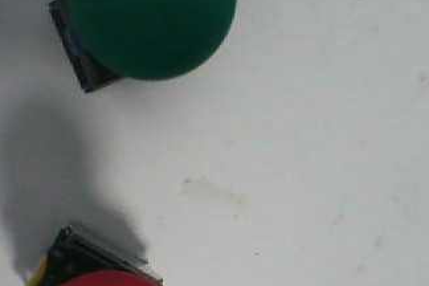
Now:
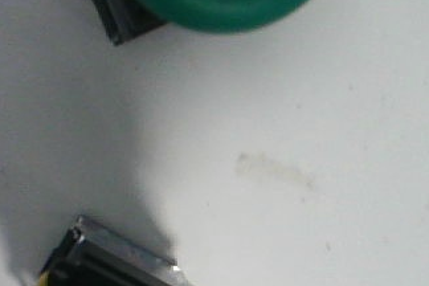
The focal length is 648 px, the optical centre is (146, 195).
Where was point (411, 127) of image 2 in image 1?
[319, 159]
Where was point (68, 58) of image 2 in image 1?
[51, 103]
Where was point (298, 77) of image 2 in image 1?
[230, 119]
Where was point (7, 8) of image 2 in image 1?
[5, 65]
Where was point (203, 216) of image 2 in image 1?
[158, 228]
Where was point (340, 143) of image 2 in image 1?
[265, 171]
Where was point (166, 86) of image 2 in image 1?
[128, 125]
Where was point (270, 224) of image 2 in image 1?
[211, 235]
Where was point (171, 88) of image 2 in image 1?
[132, 126]
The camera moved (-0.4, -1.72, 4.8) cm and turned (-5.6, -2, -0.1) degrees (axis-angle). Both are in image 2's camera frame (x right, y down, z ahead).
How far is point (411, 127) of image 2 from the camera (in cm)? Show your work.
In image 1: (319, 159)
Lens distortion: small
With the camera's turn undone = (319, 159) rotated by (5.6, 2, 0.1) degrees = (346, 95)
Shift in x = 346 - 411 = -65 px
Pixels from centre = 346 - 146 = 200 px
Depth = (focal length · move right - pixels from centre · move ahead) / shift = (648 · (-0.4) - 200 · 4.8) / (-65) = (-259.2 - 960) / (-65) = -1219.2 / (-65) = 18.8 cm
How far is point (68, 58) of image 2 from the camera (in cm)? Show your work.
In image 1: (51, 103)
Lens distortion: small
With the camera's turn undone = (51, 103) rotated by (5.6, 2, 0.1) degrees = (73, 38)
Shift in y = 38 - 58 = -20 px
Pixels from centre = 38 - 195 = -157 px
Depth = (focal length · move down - pixels from centre · move ahead) / shift = (648 · (-1.72) - (-157) · 4.8) / (-20) = (-1114.56 - (-753.6)) / (-20) = -360.96 / (-20) = 18.0 cm
